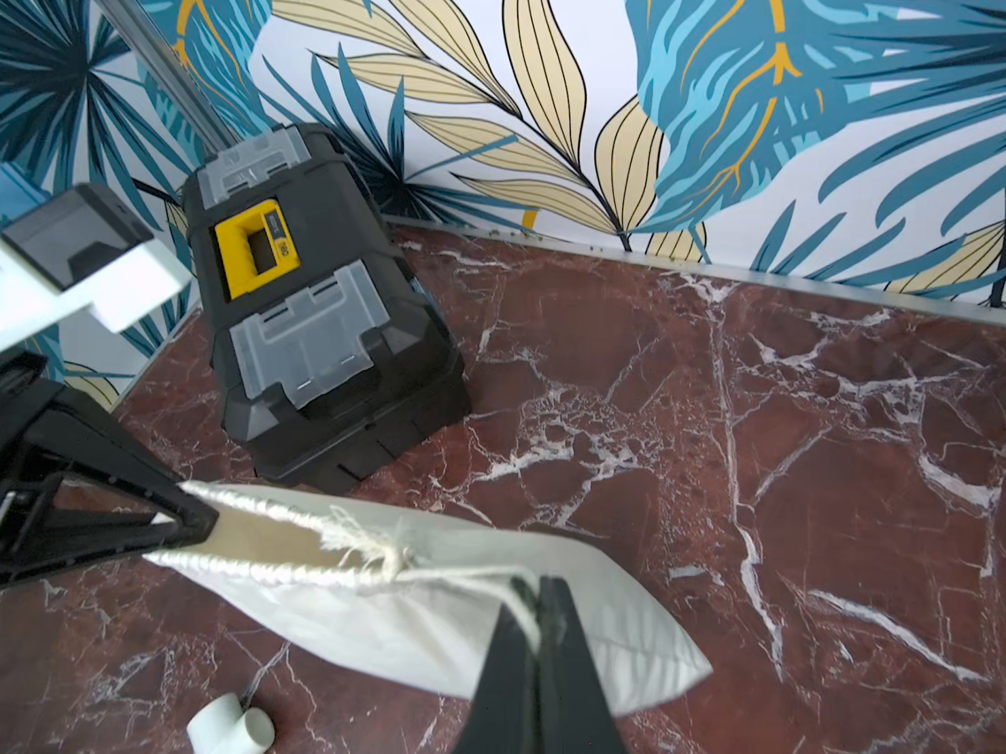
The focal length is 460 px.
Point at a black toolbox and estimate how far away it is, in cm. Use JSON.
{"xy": [335, 356], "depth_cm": 39.0}
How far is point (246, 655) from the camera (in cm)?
44.8
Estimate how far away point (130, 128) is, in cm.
64.6
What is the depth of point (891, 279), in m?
0.567
